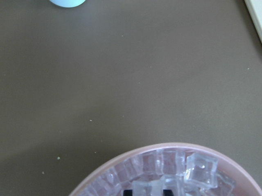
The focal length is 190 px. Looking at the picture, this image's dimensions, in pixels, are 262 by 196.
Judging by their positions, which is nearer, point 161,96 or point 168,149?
point 168,149

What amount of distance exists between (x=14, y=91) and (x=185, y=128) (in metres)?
0.22

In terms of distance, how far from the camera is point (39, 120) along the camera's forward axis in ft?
0.71

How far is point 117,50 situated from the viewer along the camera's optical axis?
25.2 cm

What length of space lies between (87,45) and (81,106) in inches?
3.12

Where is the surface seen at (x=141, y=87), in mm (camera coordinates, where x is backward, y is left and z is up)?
(-254, -13, 14)

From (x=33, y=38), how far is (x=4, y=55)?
3.8cm

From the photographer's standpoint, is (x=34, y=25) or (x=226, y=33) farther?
(x=226, y=33)

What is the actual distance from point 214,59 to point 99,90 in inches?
7.11

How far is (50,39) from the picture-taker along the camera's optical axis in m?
0.23

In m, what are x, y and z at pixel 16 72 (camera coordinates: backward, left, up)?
(-0.218, 0.133, 0.029)

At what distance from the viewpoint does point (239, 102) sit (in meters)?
0.29

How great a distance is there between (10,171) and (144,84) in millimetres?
185

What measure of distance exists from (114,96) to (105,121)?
34 mm

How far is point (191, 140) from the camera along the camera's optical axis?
262 millimetres

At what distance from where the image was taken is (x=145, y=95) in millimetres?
254

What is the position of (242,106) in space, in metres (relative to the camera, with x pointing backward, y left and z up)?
(-0.291, -0.170, -0.014)

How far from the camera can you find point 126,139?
0.24 m

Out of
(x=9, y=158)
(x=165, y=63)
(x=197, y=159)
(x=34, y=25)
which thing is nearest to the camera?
(x=197, y=159)

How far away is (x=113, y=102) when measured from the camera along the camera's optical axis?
0.24 meters

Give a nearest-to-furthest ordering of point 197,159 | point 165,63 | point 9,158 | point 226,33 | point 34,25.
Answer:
point 197,159 → point 9,158 → point 34,25 → point 165,63 → point 226,33

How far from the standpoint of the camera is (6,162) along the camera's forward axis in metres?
0.20
